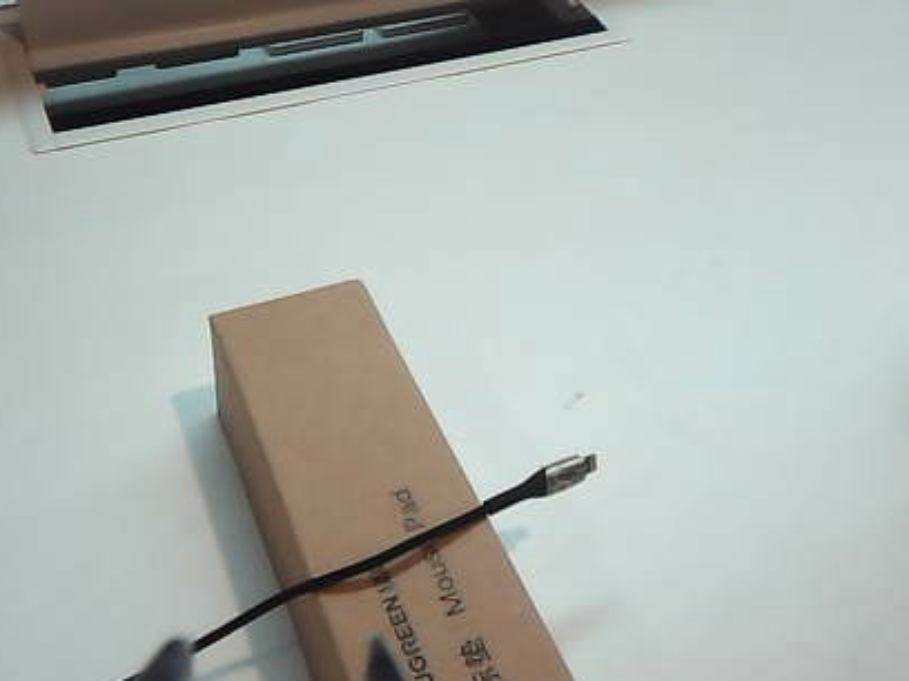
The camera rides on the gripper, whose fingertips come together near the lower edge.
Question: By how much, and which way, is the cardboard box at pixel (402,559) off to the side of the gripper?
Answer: 0.6 inches right

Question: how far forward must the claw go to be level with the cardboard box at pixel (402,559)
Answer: 7.1 inches

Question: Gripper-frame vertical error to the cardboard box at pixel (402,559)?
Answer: 6.5 inches down

